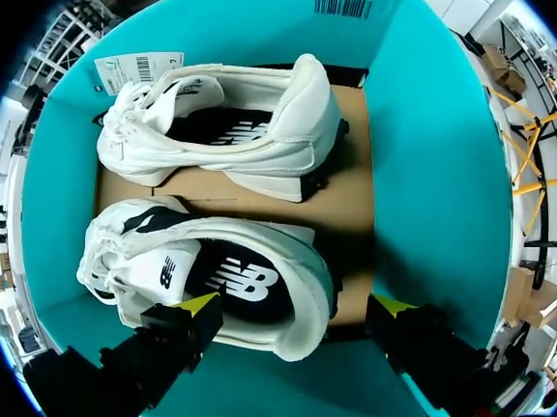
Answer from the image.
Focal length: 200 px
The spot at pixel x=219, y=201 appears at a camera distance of 20 cm.
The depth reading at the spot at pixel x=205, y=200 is 21 cm.
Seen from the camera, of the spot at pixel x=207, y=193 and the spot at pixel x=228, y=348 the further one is the spot at pixel x=207, y=193.
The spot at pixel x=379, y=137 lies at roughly 16 cm from the camera.
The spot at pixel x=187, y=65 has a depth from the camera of 15 cm.
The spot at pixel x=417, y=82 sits 9 cm from the camera.
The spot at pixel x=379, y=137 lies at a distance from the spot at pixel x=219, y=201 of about 17 cm.
